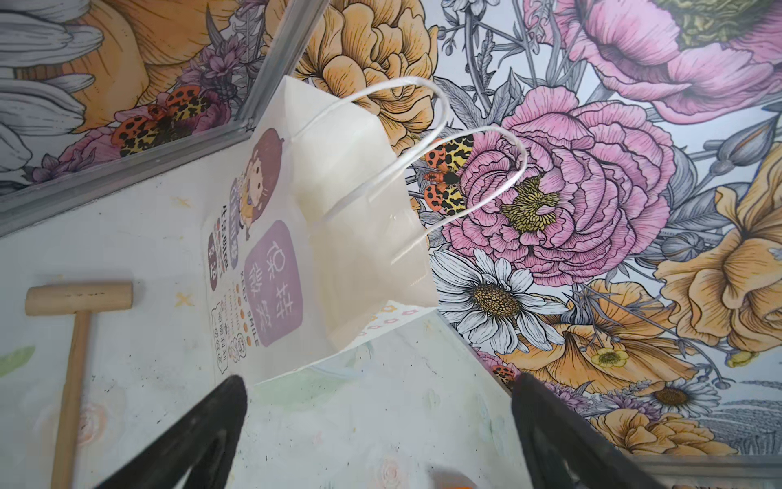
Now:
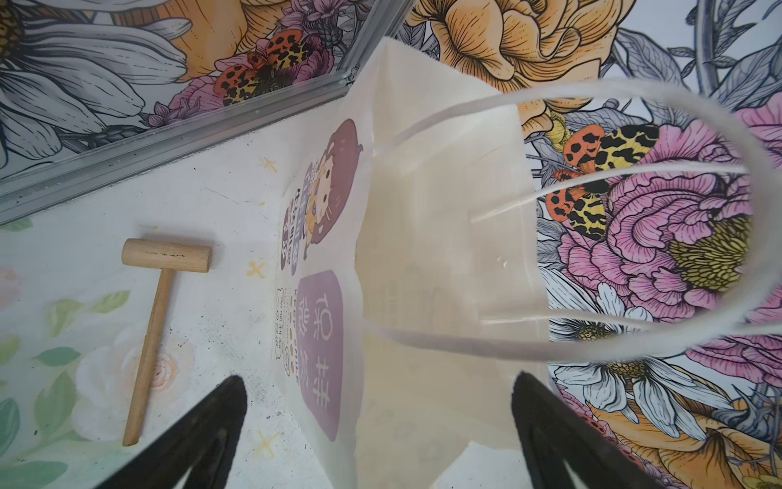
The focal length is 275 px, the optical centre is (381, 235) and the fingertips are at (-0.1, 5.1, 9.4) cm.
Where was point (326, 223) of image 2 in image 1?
[264, 199]
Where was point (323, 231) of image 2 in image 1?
[263, 205]
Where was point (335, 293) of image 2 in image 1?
[283, 233]
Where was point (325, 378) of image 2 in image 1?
[286, 293]
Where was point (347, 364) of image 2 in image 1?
[302, 269]
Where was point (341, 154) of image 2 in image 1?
[267, 152]
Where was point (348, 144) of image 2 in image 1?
[271, 143]
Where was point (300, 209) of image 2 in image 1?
[231, 216]
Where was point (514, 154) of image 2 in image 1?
[386, 150]
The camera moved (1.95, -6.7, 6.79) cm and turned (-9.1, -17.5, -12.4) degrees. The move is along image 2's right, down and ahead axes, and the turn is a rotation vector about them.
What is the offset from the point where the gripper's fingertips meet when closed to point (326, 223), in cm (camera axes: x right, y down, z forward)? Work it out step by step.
Same point in image 1: (264, 199)
Lens distortion: small
With the camera's turn undone = (264, 199) rotated by (9.1, 17.5, 12.4) degrees = (366, 143)
Disparity in y = 143 − 223 = -80 px
Pixels from centre = 143 − 235 = -92 px
Depth = (focal length × move down − pixels from centre × move ahead) / disparity = (275 × (-6.7) − (-92) × 6.79) / (-80) = (-1842.5 − (-624.68)) / (-80) = -1217.82 / (-80) = 15.2 cm
Right of the camera = (x − centre x) × depth / focal length = (326 − 381) × 15.2 / 275 = -3.0 cm
Down from the camera = (y − centre y) × depth / focal length = (223 − 235) × 15.2 / 275 = -0.7 cm
Offset = (right, down, depth) − fingertips = (-3.0, -0.7, 15.2) − (-0.1, 5.1, 9.4) = (-2.9, -5.8, 5.8) cm
Would closing now pinch that exact spot? no
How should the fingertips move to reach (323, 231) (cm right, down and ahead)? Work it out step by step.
Same point in image 1: (263, 205)
Lens distortion: small
With the camera's turn undone = (263, 205) rotated by (9.1, 17.5, 12.4) degrees = (364, 148)
Disparity in y = 148 − 231 = -83 px
Pixels from centre = 148 − 235 = -87 px
Depth = (focal length × move down − pixels from centre × move ahead) / disparity = (275 × (-6.7) − (-87) × 6.79) / (-83) = (-1842.5 − (-590.73)) / (-83) = -1251.77 / (-83) = 15.1 cm
Right of the camera = (x − centre x) × depth / focal length = (323 − 381) × 15.1 / 275 = -3.2 cm
Down from the camera = (y − centre y) × depth / focal length = (231 − 235) × 15.1 / 275 = -0.2 cm
Offset = (right, down, depth) − fingertips = (-3.2, -0.2, 15.1) − (-0.1, 5.1, 9.4) = (-3.1, -5.3, 5.7) cm
Would closing now pinch that exact spot? no
